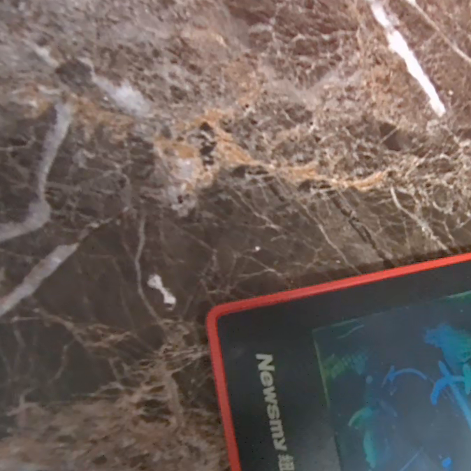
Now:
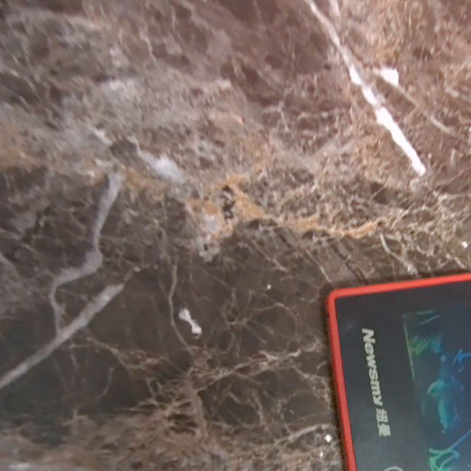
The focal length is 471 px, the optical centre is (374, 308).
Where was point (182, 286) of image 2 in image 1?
[150, 246]
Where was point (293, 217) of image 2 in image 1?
[287, 164]
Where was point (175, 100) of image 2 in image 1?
[138, 11]
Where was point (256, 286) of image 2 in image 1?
[241, 248]
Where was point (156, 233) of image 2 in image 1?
[118, 181]
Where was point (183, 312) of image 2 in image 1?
[153, 278]
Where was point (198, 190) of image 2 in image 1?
[170, 128]
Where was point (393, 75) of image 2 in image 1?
out of view
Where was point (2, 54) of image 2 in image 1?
out of view
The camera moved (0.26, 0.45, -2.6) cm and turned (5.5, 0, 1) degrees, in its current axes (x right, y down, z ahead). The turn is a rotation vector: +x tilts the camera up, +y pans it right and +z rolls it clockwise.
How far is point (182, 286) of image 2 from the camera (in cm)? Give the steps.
Same point in image 1: (150, 246)
Lens distortion: small
With the camera's turn undone = (150, 246) rotated by (-5.5, 0, -1) degrees = (151, 295)
Shift in x = 151 - 182 = -31 px
Pixels from centre = 151 - 374 = -223 px
Depth = (focal length * move right - pixels from centre * move ahead) / shift = (471 * 0.26 - (-223) * (-2.6)) / (-31) = (122.46 - 579.8) / (-31) = -457.34 / (-31) = 14.8 cm
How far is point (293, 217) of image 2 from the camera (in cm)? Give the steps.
Same point in image 1: (287, 164)
Lens distortion: small, but non-square pixels can throw off triangulation
Depth by eye: about 17.2 cm
